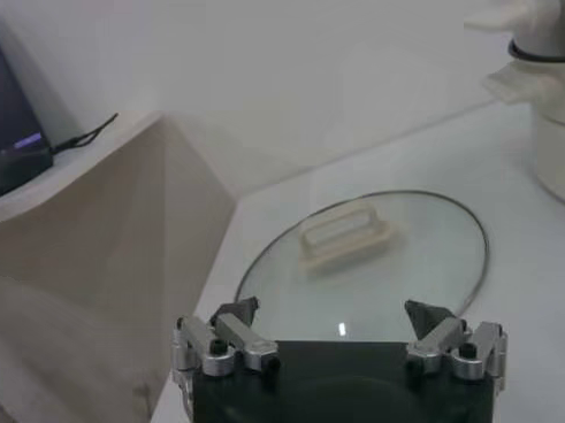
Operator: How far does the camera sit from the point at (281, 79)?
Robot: Around 62.6 centimetres.
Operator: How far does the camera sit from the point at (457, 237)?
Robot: Around 36.9 centimetres.
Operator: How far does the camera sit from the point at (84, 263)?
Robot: Around 82.0 centimetres.
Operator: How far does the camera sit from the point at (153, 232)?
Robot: Around 77.5 centimetres.
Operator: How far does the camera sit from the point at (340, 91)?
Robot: Around 62.5 centimetres.
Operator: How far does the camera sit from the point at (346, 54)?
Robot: Around 59.8 centimetres.
